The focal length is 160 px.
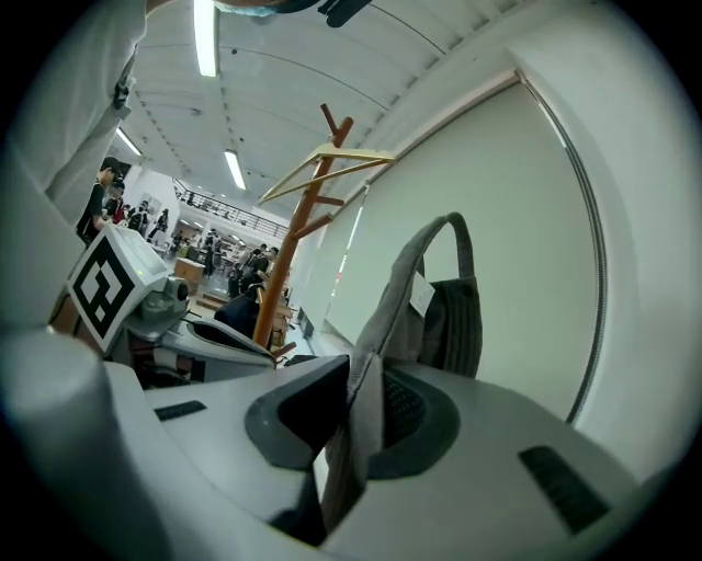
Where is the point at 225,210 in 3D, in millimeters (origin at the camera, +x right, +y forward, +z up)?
(-3086, 3240, 1568)

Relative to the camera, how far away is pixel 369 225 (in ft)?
4.722

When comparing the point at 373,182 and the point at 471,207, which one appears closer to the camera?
the point at 471,207

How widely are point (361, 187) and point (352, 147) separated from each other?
0.490 m

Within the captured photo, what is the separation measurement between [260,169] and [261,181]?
1.210 ft

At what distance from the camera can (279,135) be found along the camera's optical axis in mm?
1612

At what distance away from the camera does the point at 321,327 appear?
172.6 cm

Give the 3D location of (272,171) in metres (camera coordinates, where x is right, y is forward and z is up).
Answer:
(-1.374, 2.356, 1.765)

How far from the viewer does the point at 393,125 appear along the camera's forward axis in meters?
1.127

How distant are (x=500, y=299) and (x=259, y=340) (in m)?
0.654

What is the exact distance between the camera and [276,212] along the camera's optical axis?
10.652 ft

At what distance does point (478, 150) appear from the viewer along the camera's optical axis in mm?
589

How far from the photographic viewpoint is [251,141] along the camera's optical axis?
173.4 cm

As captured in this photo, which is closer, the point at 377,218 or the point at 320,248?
the point at 377,218

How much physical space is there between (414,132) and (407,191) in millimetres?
562

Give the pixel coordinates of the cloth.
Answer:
(422, 313)

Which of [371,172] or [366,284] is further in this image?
[371,172]

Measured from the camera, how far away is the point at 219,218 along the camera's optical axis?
3222 mm
